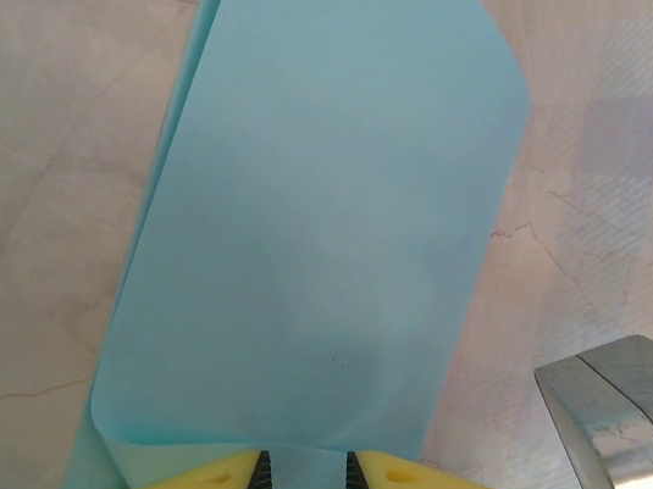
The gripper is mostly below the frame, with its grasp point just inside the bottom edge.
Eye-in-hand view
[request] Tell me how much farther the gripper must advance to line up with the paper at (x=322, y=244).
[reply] approximately 2.0 centimeters
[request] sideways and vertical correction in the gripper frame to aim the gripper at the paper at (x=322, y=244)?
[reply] right: 0.3 centimeters, up: 4.0 centimeters
